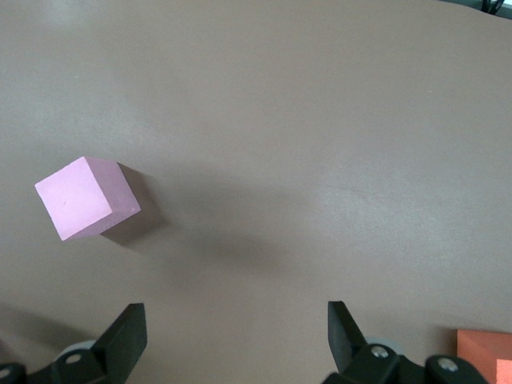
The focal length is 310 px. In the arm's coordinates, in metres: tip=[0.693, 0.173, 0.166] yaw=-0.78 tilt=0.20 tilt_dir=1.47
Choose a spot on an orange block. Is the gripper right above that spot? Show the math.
Orange block: pixel (483, 356)
Where the gripper would land: (266, 254)
Offset right in the picture: about 0.192 m
Offset up in the picture: about -0.082 m
Picture right, in the arm's axes = (cos(yaw), sin(yaw)) = (cos(-0.78), sin(-0.78)) = (0.711, -0.703)
Picture up, in the arm's axes = (-sin(yaw), cos(yaw)) = (0.703, 0.711)
Move = offset right * picture right + offset up * picture up = 0.192 * (0.711, -0.703) + (-0.082) * (0.703, 0.711) = (0.079, -0.193) m
New position = tip + move = (0.693, 0.173) + (0.079, -0.193) = (0.772, -0.020) m
Distance to move = sqrt(0.079^2 + (-0.193)^2) = 0.209 m
Lined up (within 0.02 m)? 0.209 >= 0.02, so no
